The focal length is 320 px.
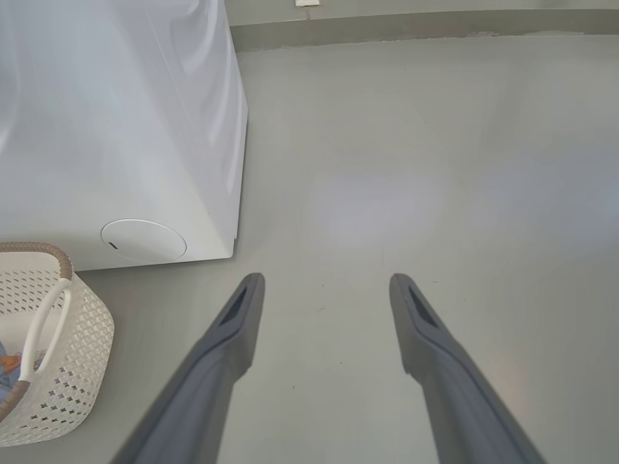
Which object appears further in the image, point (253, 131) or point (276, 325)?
point (253, 131)

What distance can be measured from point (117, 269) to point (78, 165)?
9.16 inches

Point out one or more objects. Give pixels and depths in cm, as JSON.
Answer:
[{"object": "round service cap", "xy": [144, 240], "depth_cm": 43.3}, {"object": "baseboard", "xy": [472, 23], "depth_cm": 85.7}, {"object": "basket", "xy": [91, 321], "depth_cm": 38.0}]

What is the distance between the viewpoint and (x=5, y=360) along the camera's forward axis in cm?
36.3

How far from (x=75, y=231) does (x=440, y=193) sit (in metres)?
0.55

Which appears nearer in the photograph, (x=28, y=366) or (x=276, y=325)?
(x=28, y=366)

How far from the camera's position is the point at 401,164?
59.5cm

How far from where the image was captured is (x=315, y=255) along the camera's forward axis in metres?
0.49

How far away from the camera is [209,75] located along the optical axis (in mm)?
423

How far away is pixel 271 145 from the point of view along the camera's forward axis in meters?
0.65

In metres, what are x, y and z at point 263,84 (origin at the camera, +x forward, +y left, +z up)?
(0.793, 0.115, 0.370)

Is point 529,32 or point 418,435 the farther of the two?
point 529,32

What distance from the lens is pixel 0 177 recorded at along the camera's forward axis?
0.33 metres

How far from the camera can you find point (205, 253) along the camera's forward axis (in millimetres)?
472

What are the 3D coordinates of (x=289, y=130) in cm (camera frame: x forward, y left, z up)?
(67.6, 4.3, 21.7)

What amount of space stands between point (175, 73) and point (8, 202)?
249 millimetres

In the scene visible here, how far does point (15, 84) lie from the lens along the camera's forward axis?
0.25m

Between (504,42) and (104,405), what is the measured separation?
118.1 centimetres
